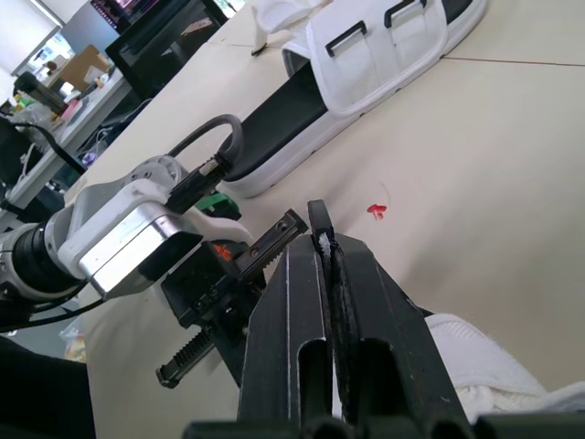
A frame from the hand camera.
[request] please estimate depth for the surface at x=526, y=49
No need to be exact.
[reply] Around 24 centimeters.
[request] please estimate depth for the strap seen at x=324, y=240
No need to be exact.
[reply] Around 9 centimeters.
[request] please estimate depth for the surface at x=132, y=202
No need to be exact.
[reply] Around 14 centimeters.
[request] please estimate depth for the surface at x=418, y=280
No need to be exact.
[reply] Around 20 centimeters.
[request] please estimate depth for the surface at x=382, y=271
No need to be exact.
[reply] Around 8 centimeters.
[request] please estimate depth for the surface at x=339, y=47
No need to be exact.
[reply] Around 26 centimeters.
